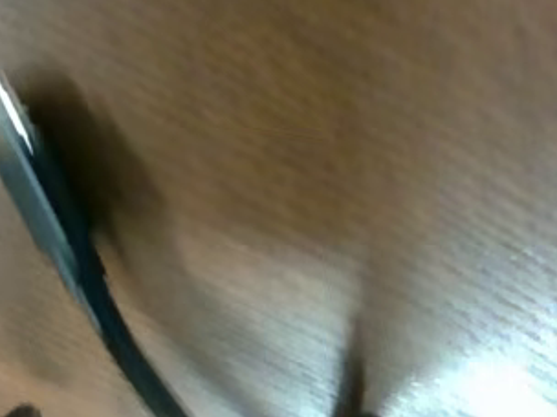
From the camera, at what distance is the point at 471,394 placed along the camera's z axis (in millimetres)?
101

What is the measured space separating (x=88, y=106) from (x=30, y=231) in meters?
0.02

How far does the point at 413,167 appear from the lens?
8.7cm

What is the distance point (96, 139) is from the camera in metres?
0.09

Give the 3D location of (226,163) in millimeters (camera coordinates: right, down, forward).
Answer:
(-8, -7, 87)

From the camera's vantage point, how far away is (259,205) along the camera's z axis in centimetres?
9.0

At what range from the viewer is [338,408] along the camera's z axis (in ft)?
0.34

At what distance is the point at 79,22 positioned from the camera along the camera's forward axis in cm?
8.0

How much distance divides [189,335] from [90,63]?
47 mm

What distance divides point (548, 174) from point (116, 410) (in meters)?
0.08

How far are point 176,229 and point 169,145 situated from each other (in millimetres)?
13

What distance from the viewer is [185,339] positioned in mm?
99

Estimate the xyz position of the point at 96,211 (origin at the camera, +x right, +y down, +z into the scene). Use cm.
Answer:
(-2.9, 0.0, 9.1)

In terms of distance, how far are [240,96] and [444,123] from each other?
0.03 meters

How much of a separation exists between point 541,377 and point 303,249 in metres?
0.04

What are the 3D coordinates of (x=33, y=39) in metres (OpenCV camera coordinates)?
(-0.035, -0.024, 0.081)

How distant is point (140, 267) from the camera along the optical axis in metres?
0.09

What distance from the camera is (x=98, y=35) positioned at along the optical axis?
0.265ft
